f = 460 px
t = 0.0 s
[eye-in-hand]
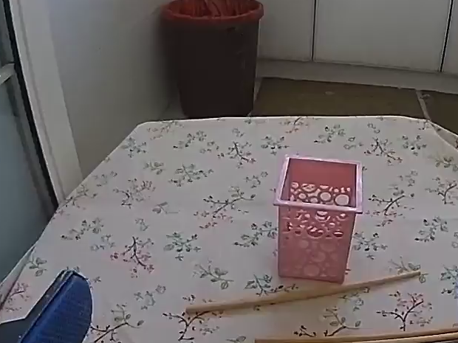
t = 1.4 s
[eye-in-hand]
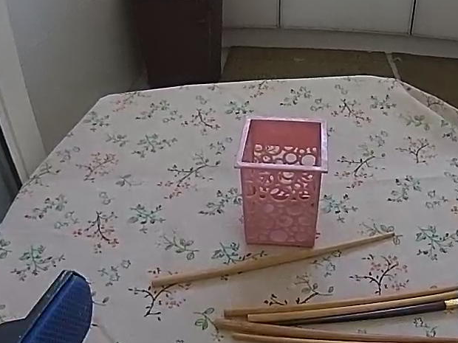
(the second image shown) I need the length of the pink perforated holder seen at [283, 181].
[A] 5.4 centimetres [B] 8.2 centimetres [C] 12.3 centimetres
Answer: [C]
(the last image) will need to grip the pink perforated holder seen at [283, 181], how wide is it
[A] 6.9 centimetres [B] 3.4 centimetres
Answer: [A]
